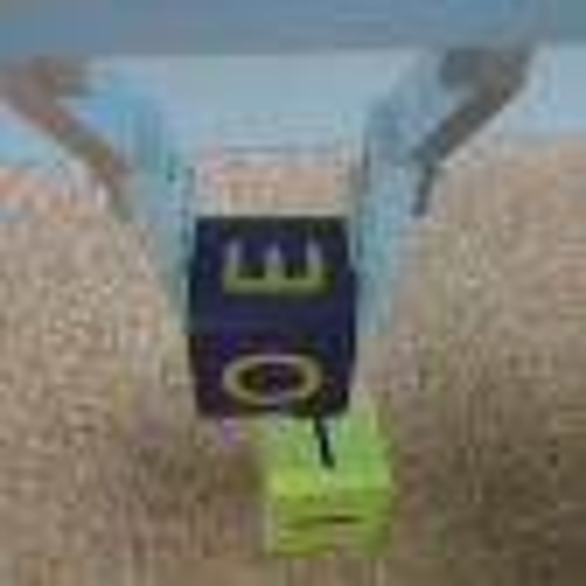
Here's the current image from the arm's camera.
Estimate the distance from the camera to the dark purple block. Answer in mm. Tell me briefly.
Roughly 169 millimetres.
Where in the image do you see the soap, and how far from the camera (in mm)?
This photo doesn't show any soap.
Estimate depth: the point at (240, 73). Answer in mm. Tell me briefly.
About 346 millimetres from the camera.
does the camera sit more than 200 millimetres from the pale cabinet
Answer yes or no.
I can't see the pale cabinet here.
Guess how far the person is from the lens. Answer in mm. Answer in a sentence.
I can't find the person in this picture.
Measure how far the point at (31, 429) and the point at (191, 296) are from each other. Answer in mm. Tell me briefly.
Close to 106 millimetres.
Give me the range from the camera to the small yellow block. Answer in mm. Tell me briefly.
Looks like 200 millimetres.
